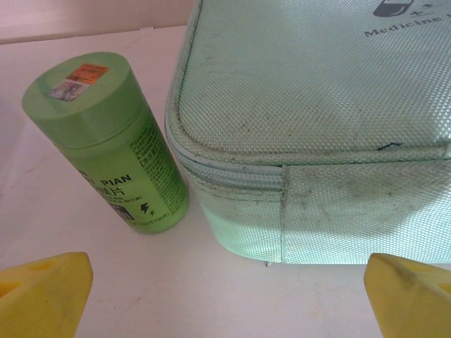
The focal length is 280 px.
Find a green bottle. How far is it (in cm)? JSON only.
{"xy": [106, 141], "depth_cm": 12.3}
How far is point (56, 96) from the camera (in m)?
0.118
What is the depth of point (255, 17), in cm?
16.8
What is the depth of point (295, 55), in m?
0.138
